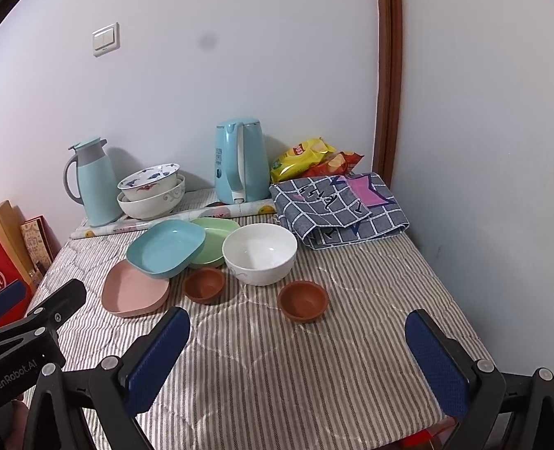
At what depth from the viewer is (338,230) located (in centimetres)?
50.8

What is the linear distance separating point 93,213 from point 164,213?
24.0 cm

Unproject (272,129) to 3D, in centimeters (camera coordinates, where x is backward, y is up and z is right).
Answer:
(-69.0, 27.5, -1.6)

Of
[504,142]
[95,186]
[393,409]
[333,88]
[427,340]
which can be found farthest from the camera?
[333,88]

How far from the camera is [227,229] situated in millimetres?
529

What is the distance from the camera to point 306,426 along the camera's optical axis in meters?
0.222

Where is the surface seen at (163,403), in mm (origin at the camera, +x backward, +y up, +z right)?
(-243, -226, -154)

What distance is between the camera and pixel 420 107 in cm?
52.6

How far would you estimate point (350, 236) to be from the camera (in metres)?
0.500

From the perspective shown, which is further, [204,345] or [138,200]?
[138,200]

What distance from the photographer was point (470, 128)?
375mm

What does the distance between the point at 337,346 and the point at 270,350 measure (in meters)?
0.092

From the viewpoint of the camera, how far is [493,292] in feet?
1.151

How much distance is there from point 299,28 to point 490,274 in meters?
0.757

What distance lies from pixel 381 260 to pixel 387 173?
0.422 meters

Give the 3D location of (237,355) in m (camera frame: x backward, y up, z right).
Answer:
(-0.306, -0.175, -0.057)

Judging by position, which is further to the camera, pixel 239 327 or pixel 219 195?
pixel 219 195

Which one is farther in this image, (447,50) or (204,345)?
(447,50)

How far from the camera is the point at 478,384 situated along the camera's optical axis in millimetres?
49

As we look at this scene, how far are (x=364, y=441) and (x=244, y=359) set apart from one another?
188 mm

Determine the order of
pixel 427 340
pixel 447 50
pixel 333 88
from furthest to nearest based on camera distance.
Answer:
pixel 333 88 → pixel 447 50 → pixel 427 340

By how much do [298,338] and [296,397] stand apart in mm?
87

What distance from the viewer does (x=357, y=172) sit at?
795mm
